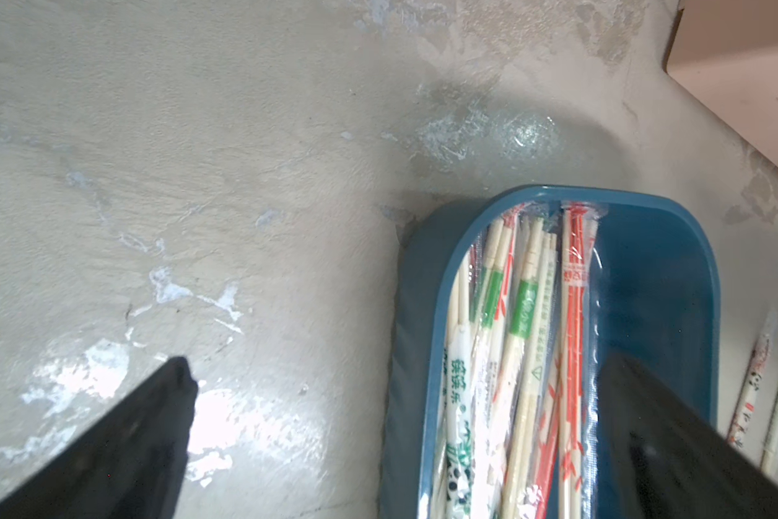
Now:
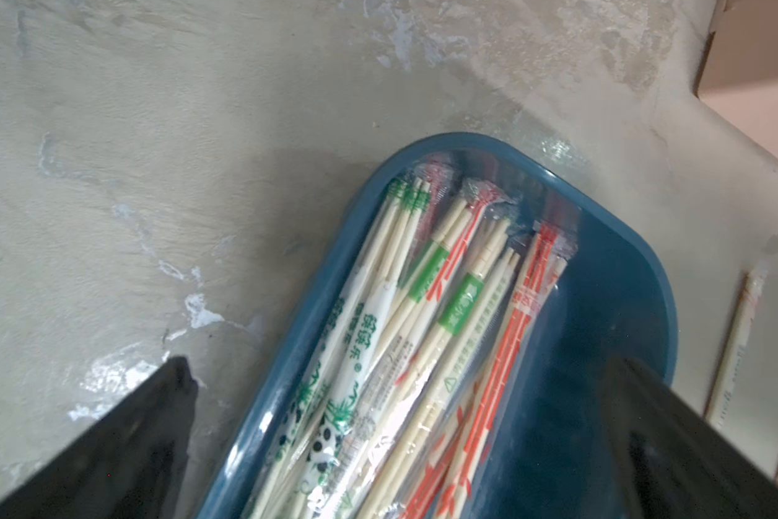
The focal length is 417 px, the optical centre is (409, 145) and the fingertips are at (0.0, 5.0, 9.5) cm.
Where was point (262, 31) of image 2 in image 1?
out of view
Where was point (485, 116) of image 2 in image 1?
[462, 86]
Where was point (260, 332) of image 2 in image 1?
[233, 306]
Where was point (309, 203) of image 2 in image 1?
[283, 172]
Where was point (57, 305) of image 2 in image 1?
[5, 281]
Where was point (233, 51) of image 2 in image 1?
[199, 10]
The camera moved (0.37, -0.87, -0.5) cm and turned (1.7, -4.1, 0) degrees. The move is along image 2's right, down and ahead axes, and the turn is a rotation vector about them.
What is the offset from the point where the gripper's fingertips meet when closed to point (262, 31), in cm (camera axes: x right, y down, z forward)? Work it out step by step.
Match in image 1: out of view, so can't triangulate
Depth by eye ≈ 20.3 cm
Right of the camera ≈ -7.1 cm
Down from the camera ≈ -5.2 cm
From the fingertips = (right, down, depth) - fingertips = (-7.1, -5.2, 20.3) - (0.0, 5.0, 9.5) = (-7.1, -10.2, 10.8) cm
Would closing now pinch that exact spot? no
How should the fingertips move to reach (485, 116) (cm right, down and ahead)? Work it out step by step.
Match in image 1: (462, 86)
Lens distortion: small, but non-square pixels can throw off triangulation
Depth by eye ≈ 23.9 cm
Right of the camera = (x - centre x) × depth / focal length = (485 - 409) × 23.9 / 417 = 4.4 cm
Down from the camera = (y - centre y) × depth / focal length = (116 - 145) × 23.9 / 417 = -1.7 cm
From the fingertips = (right, down, depth) - fingertips = (4.4, -1.7, 23.9) - (0.0, 5.0, 9.5) = (4.4, -6.7, 14.4) cm
Would closing now pinch that exact spot? no
